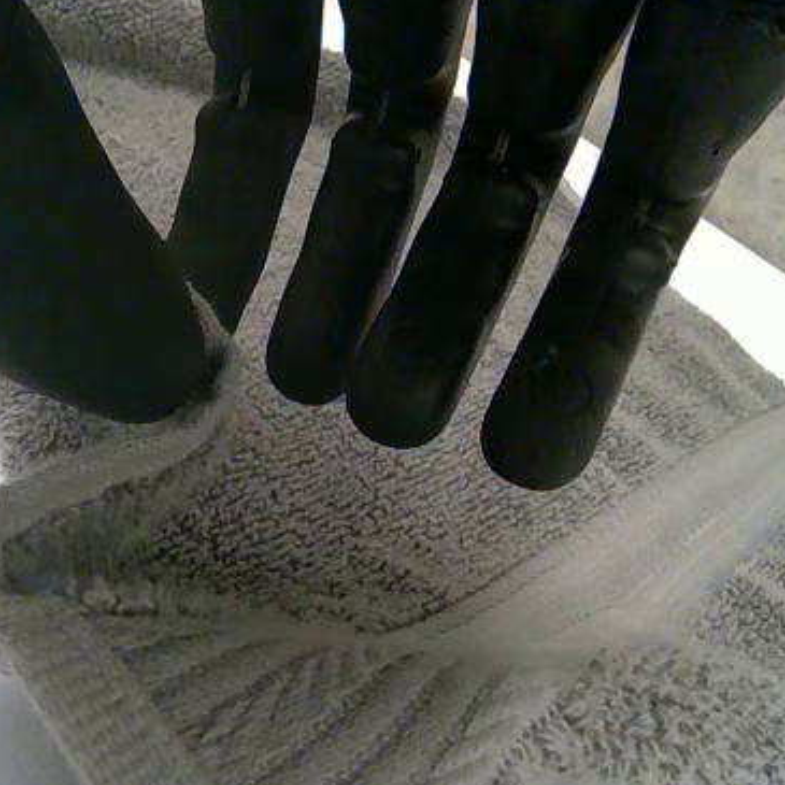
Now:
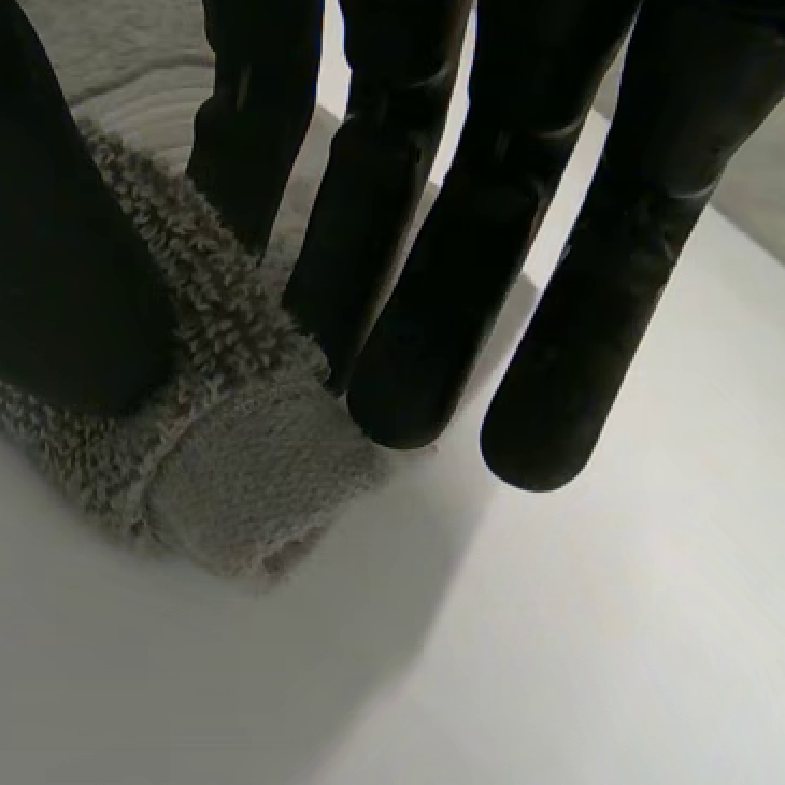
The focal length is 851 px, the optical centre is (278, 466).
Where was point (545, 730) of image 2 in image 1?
out of view
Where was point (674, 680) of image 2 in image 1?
out of view
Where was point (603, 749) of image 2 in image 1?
out of view
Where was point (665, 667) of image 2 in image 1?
out of view
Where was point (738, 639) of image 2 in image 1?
out of view
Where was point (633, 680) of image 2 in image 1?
out of view
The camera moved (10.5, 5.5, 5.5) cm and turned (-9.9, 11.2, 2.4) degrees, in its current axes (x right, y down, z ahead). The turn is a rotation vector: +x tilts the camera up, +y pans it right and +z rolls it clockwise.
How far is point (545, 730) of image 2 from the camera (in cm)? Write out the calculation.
Same point in image 1: out of view, so can't triangulate
Estimated depth ≈ 20.2 cm
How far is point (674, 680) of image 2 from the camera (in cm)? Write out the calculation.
Same point in image 1: out of view, so can't triangulate
Estimated depth ≈ 23.6 cm
